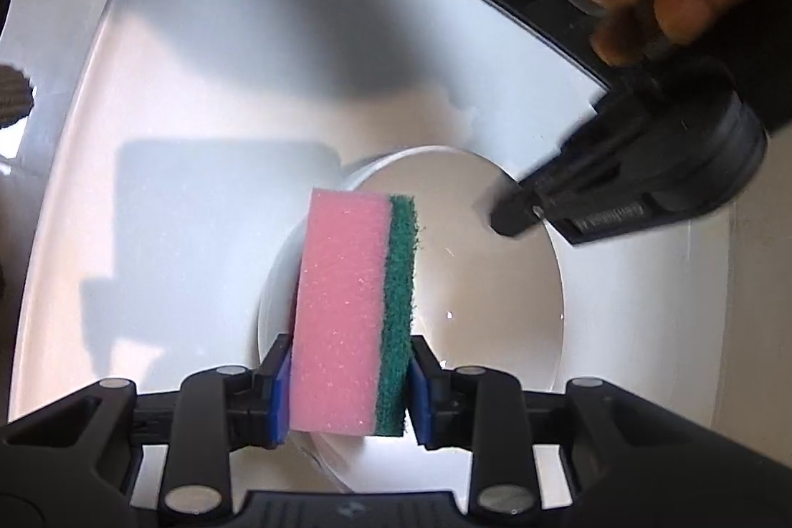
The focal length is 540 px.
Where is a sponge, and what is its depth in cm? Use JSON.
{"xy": [355, 290], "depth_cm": 12.6}
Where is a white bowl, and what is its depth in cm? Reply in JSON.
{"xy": [486, 293], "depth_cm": 25.0}
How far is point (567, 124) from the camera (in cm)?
37.4
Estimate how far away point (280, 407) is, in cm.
10.1
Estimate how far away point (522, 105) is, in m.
0.347
